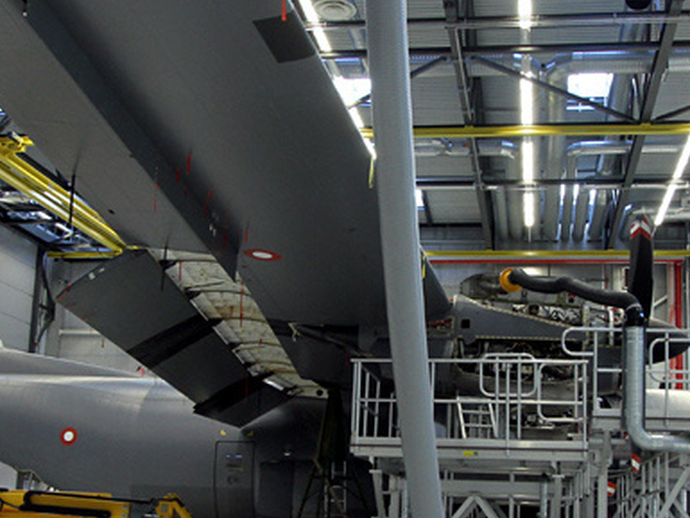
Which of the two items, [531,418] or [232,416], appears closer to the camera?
[531,418]

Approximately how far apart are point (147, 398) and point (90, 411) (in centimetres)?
86

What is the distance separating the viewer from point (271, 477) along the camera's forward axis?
40.1ft

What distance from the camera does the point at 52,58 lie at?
543 centimetres

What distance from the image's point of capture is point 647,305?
884 centimetres

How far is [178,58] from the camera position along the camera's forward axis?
18.6ft

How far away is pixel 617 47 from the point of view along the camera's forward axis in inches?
670

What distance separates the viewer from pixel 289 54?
5552 mm

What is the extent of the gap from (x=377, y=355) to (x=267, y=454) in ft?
12.3

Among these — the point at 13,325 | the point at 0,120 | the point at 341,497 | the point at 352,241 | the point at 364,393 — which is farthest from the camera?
the point at 13,325

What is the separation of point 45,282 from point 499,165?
55.3 ft

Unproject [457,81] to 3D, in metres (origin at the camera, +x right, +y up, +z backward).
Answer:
(2.35, 3.52, -18.17)

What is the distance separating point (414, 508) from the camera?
20.7 ft

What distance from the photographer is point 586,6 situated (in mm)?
17278

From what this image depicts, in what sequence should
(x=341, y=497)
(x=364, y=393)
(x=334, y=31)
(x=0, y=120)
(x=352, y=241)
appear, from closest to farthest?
1. (x=352, y=241)
2. (x=364, y=393)
3. (x=341, y=497)
4. (x=334, y=31)
5. (x=0, y=120)

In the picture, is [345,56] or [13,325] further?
[13,325]

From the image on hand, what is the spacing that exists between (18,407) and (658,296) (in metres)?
18.6

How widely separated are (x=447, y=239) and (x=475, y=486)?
1920cm

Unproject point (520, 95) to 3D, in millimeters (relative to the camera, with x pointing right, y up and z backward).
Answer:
(3951, 3526, -19658)

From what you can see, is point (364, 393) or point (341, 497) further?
point (341, 497)

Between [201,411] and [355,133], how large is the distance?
6533mm

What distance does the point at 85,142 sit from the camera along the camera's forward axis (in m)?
6.40

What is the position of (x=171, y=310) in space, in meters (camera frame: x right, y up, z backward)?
(-1.88, -0.61, -9.72)
